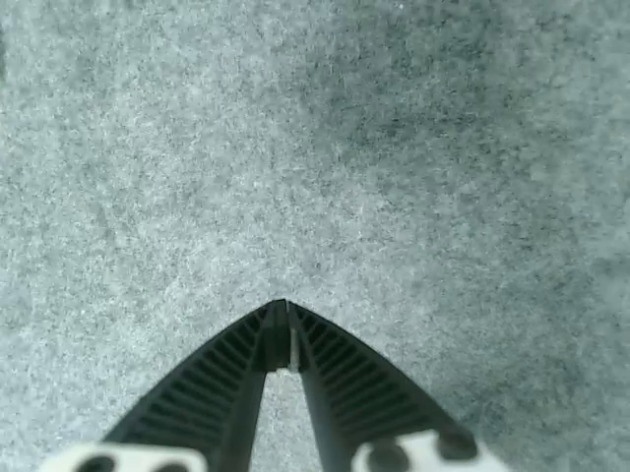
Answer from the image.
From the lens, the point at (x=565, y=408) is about 0.208 meters away.
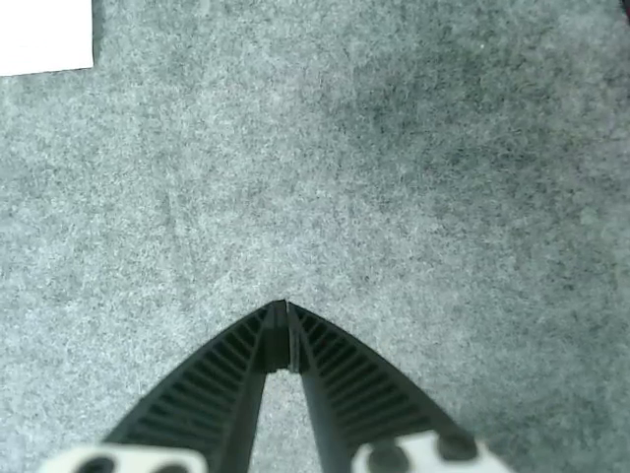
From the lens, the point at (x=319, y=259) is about 0.209 meters away.
